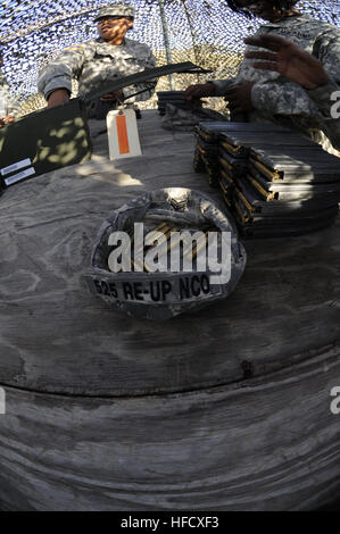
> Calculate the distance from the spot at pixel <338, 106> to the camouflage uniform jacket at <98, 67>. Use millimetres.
Roughly 1343 mm
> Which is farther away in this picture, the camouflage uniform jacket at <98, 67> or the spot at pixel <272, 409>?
The camouflage uniform jacket at <98, 67>
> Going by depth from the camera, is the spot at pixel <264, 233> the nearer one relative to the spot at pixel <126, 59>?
Yes
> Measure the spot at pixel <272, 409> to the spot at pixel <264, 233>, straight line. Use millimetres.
Roughly 397 mm
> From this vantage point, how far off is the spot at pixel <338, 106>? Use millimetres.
Roughly 1023 mm
